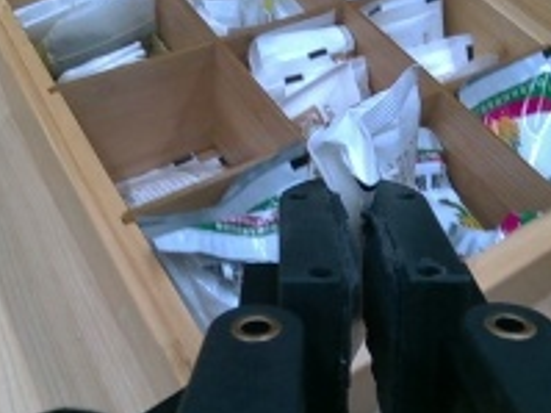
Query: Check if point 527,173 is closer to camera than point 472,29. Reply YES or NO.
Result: YES.
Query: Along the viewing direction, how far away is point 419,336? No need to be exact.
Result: Approx. 7 centimeters.
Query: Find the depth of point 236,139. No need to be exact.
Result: Approx. 27 centimeters.
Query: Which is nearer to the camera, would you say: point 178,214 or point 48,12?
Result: Point 178,214.
